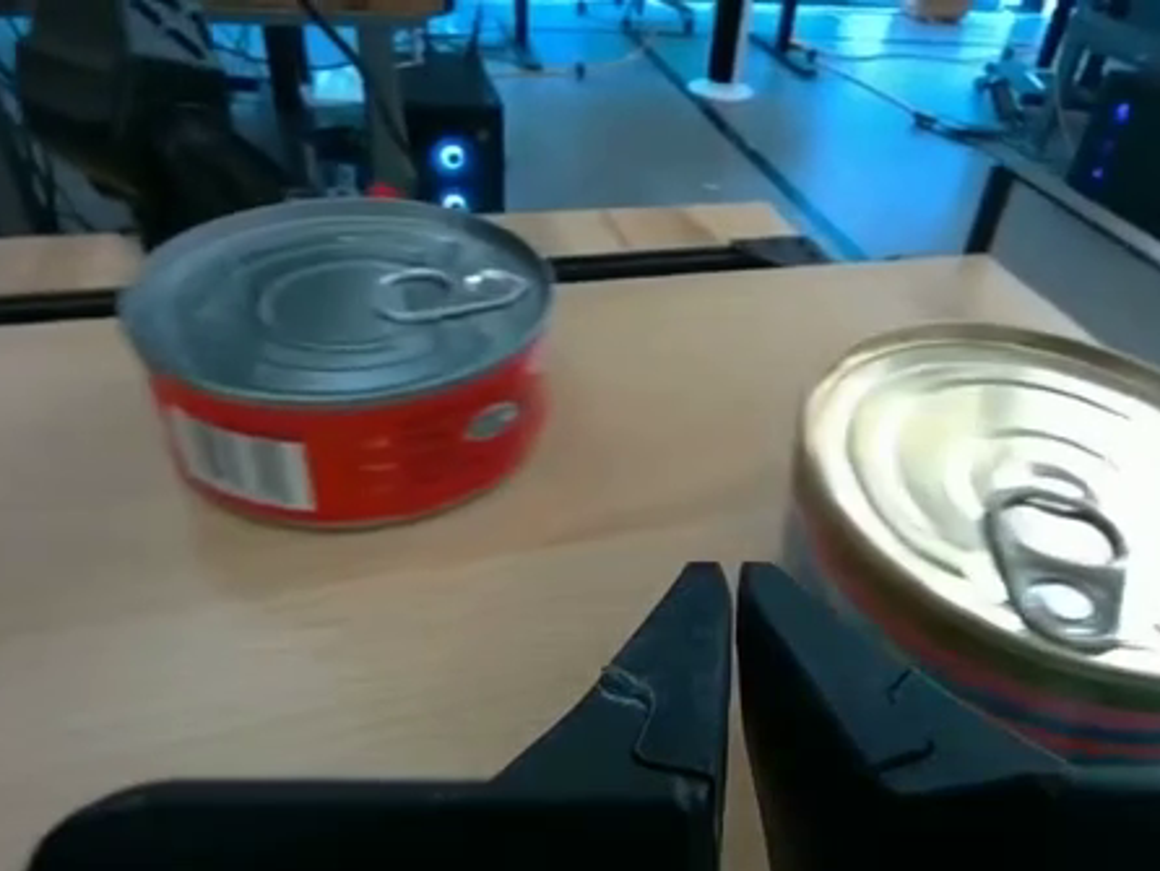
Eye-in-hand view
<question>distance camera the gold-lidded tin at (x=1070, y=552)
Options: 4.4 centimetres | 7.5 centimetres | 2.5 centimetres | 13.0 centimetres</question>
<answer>13.0 centimetres</answer>
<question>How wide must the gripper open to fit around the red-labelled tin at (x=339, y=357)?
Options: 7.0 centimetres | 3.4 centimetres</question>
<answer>7.0 centimetres</answer>
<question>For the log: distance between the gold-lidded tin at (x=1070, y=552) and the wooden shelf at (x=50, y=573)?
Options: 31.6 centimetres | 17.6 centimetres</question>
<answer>17.6 centimetres</answer>
